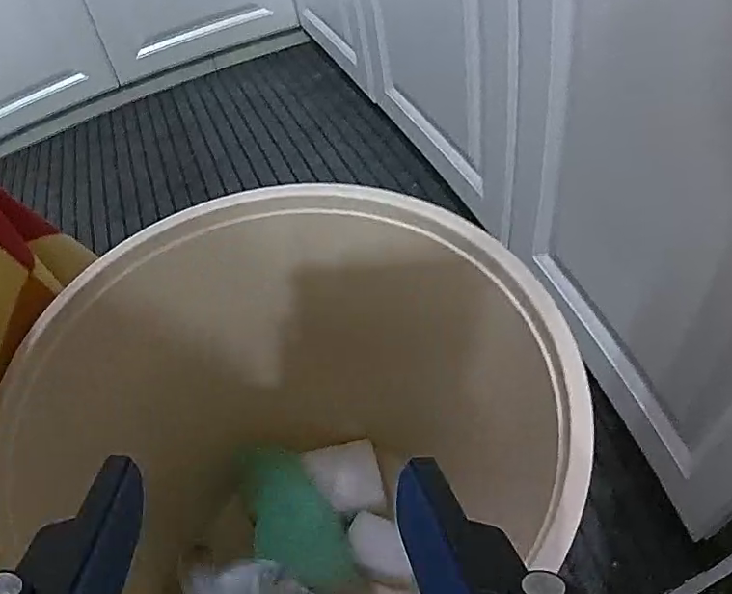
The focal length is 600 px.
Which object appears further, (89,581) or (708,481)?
(708,481)

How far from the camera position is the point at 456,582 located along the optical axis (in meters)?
0.082

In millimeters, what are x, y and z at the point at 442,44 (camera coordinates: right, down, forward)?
(110, -329, 732)

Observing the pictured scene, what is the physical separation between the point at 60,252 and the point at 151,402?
116mm

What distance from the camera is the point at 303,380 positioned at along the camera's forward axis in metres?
0.405

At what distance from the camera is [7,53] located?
3.607 ft

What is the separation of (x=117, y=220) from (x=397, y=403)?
0.825 meters

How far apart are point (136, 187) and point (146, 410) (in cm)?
86.5

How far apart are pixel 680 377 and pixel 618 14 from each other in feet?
1.058

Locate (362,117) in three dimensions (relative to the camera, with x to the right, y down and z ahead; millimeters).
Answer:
(0, -354, 1142)

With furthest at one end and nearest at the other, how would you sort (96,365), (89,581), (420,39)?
(420,39)
(96,365)
(89,581)

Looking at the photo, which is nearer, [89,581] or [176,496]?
[89,581]

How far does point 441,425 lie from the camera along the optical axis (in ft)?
1.267

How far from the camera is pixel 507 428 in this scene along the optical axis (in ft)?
0.983

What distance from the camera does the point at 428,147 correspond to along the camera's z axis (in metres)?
0.915

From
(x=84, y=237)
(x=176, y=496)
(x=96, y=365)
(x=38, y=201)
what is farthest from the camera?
(x=38, y=201)

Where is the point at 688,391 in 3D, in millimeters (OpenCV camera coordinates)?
(307, 84, 497)

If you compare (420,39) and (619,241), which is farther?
(420,39)

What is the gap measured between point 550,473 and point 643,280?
1.196 ft

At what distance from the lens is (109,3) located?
1134 millimetres

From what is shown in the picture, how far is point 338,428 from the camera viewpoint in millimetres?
443

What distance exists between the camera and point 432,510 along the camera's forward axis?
0.320 ft

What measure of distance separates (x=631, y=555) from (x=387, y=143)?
800 millimetres
